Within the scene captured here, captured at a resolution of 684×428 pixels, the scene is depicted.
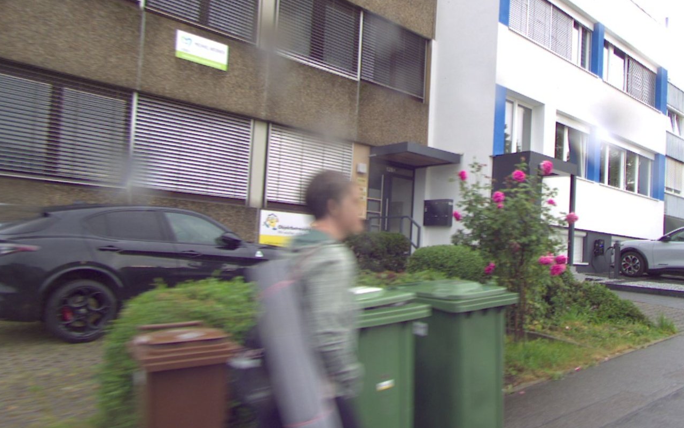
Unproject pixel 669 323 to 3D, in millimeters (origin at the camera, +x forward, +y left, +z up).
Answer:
(7130, -4676, -1503)

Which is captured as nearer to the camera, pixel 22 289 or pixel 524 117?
pixel 22 289

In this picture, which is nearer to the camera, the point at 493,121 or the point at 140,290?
the point at 140,290

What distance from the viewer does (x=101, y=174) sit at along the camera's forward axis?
32.0 feet

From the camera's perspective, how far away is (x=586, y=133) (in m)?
16.1

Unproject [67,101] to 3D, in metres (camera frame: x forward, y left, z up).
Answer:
(9.52, 4.60, 1.83)

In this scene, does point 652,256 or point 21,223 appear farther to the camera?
point 652,256

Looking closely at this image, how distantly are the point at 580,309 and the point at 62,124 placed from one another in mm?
8932

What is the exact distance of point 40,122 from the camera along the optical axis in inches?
364

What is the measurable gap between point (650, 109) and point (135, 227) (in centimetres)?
1802

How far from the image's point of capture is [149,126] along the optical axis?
10195mm

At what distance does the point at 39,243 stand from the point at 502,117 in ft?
33.6

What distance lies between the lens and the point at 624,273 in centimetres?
1486

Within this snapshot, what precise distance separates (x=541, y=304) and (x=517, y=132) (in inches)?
334

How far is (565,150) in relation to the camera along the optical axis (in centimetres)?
1534

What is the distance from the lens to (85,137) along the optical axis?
31.6 feet

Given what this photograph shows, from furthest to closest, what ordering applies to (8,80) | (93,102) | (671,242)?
1. (671,242)
2. (93,102)
3. (8,80)

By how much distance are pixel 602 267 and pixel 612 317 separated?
9.73 meters

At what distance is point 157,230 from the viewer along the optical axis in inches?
288

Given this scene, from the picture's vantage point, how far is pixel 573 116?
15.3 metres

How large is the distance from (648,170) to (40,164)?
19.4 m

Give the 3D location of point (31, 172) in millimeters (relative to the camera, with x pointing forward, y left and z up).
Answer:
(9134, 4993, 640)

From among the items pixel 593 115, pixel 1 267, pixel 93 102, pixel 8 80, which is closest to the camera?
pixel 1 267
